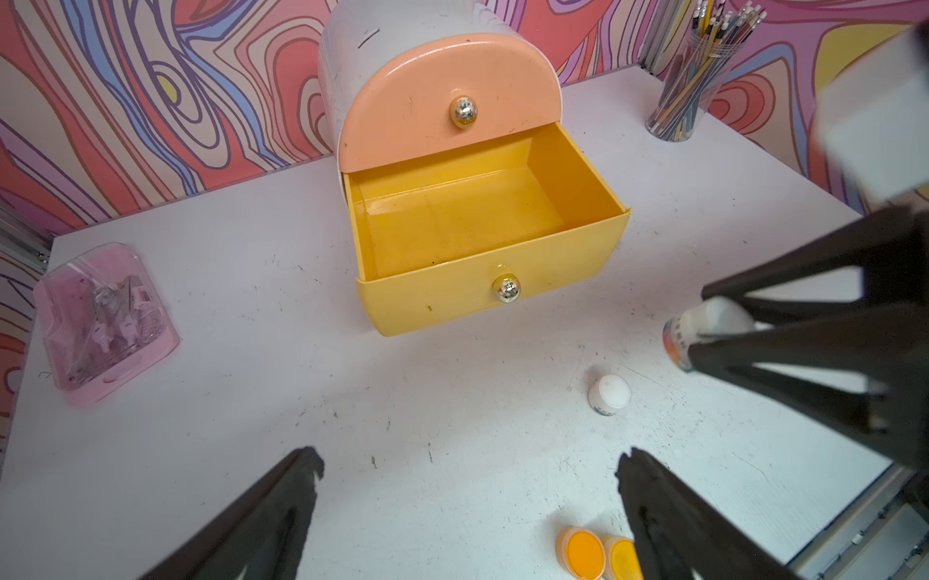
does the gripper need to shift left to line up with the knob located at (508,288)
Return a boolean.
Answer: false
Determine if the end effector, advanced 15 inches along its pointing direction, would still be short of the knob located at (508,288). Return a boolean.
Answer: false
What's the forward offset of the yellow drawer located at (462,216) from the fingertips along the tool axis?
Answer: 11.7 inches
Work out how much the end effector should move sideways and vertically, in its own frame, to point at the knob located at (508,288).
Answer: 1.3 inches to the right, 1.3 inches down
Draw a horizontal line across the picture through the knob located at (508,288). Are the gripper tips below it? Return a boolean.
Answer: true
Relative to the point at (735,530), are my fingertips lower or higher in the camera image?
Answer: higher
